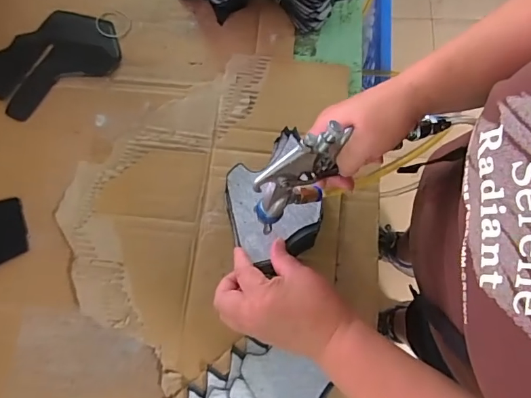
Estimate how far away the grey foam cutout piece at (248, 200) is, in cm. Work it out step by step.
Endpoints: (237, 163), (299, 255)
Real size ~ 12.0 cm
Size in pixels = sqrt((299 - 237)**2 + (255 - 163)**2) = 111 px
Focal length ~ 440 px
Depth = focal length * real size / size in pixels = 440 * 12.0 / 111 = 47.6 cm
